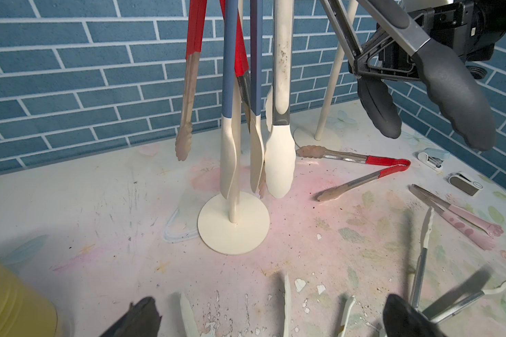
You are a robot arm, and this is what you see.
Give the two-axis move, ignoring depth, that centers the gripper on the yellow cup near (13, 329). The gripper is lined up with the yellow cup near (13, 329) once it moves 24.9 cm to the left and 14.2 cm down.
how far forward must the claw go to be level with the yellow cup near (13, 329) For the fingertips to be even with the yellow cup near (13, 329), the arm must advance 6.9 cm.
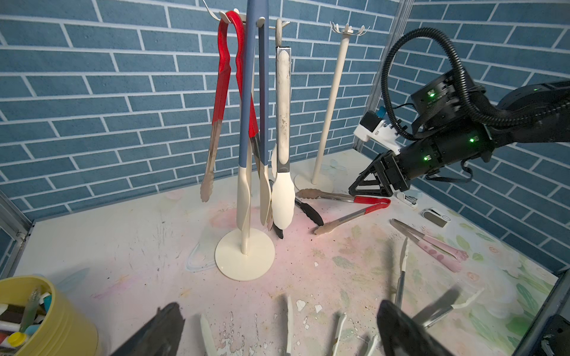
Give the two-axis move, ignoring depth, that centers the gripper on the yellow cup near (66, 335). The gripper is lined up with the yellow cup near (66, 335) once it moves 25.6 cm to the left and 16.4 cm down.
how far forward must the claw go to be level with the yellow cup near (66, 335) For the fingertips to be even with the yellow cup near (66, 335), the arm must advance 7.7 cm.
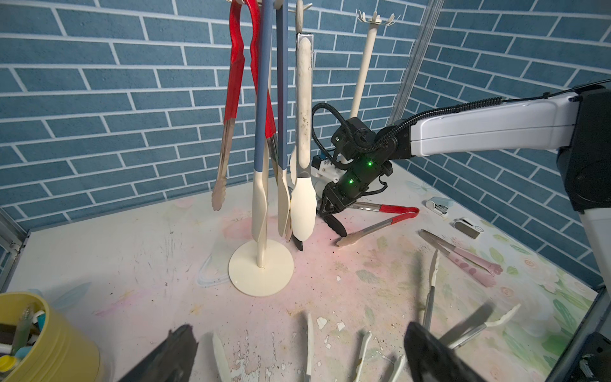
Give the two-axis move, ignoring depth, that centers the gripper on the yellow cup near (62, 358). The gripper is lined up with the yellow cup near (62, 358) once it moves 25.4 cm to the left and 15.3 cm down.
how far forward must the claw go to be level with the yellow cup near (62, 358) For the fingertips to be even with the yellow cup near (62, 358), the arm must advance 7.2 cm.
